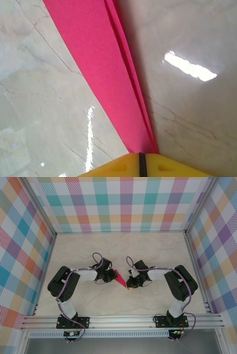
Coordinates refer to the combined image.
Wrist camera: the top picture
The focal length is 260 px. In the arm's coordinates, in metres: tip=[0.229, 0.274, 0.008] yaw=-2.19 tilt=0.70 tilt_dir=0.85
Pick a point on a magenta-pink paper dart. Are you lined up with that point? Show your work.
Magenta-pink paper dart: pixel (81, 19)
Spot straight below the gripper: (148, 164)
Gap right in the image: about -0.027 m
Gap up in the image: about 0.051 m
Image right, in the arm's axes = (cos(yaw), sin(yaw)) = (cos(-2.19), sin(-2.19)) = (-0.580, -0.814)
Image up, in the arm's axes = (-sin(yaw), cos(yaw)) = (0.814, -0.580)
Move = gap right * image right + gap up * image up = -0.027 * (-0.580, -0.814) + 0.051 * (0.814, -0.580) = (0.057, -0.008) m
Goal = tip + move = (0.229, 0.274) + (0.057, -0.008) = (0.286, 0.266) m
Distance to move = sqrt(0.057^2 + (-0.008)^2) = 0.058 m
Lined up (within 0.02 m)? 0.058 >= 0.02, so no
